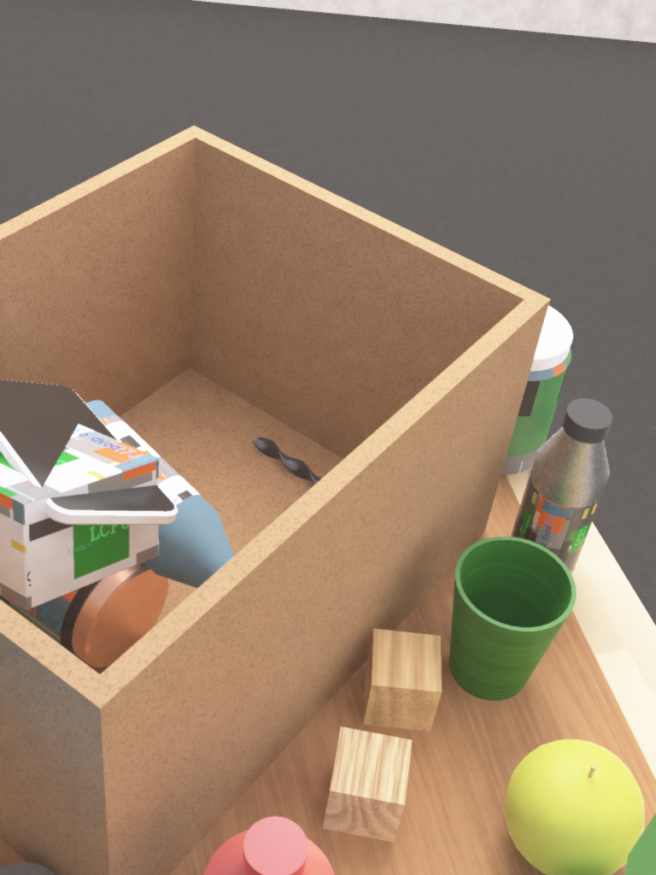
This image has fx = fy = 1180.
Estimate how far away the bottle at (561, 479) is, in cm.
77.1
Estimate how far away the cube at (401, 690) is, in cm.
75.0
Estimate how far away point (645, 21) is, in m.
3.482
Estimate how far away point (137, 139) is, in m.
2.823
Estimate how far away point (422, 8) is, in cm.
344.6
